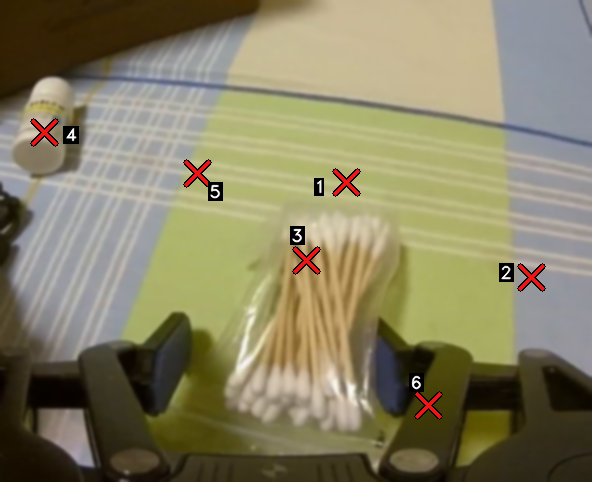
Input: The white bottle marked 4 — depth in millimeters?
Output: 195 mm.
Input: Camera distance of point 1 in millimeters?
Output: 205 mm.
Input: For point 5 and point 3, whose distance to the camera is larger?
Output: Point 5.
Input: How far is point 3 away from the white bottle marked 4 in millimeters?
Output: 142 mm.
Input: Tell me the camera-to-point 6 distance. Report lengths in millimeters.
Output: 76 mm.
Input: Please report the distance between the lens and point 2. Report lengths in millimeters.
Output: 180 mm.
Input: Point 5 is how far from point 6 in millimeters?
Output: 161 mm.
